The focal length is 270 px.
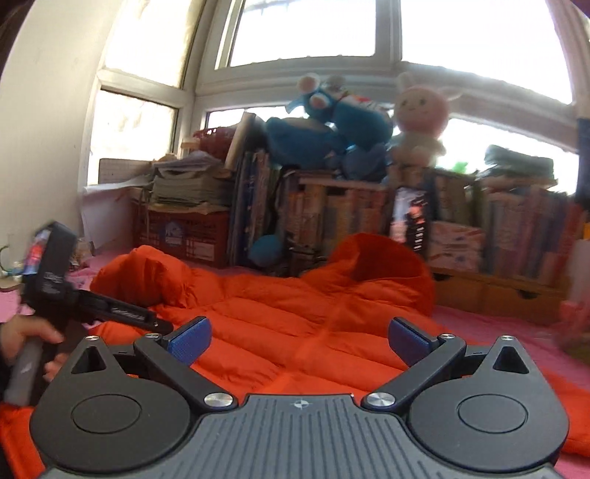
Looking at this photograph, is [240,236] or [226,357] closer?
[226,357]

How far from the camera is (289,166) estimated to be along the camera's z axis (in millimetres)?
635

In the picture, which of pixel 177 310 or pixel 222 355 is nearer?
pixel 222 355

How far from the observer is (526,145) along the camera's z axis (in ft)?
1.75

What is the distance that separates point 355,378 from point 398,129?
59.5 centimetres

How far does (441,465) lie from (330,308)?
36.8 centimetres

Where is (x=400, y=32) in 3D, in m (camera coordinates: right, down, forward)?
(0.295, -0.662, 0.587)

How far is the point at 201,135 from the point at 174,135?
326 mm

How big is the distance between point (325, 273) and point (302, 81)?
17.20 inches

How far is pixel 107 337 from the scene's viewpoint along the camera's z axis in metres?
0.25

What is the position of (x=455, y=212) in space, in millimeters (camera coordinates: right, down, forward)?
(350, -98, 559)

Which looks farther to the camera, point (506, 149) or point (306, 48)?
point (306, 48)

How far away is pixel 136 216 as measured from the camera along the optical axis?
74.9cm

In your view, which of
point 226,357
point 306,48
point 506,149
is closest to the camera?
point 226,357

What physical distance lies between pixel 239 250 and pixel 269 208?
125 mm

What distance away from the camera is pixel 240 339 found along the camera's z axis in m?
0.30

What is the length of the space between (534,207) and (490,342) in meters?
0.33

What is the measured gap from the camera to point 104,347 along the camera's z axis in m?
0.07

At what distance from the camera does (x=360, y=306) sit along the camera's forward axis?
1.241 ft

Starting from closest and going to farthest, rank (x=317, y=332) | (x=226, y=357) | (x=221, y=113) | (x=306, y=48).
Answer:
(x=226, y=357)
(x=317, y=332)
(x=306, y=48)
(x=221, y=113)

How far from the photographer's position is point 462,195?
21.60 inches

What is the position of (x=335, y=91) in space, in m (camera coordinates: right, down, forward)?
(0.079, -0.387, 0.573)

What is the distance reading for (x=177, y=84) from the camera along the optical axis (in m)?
0.82
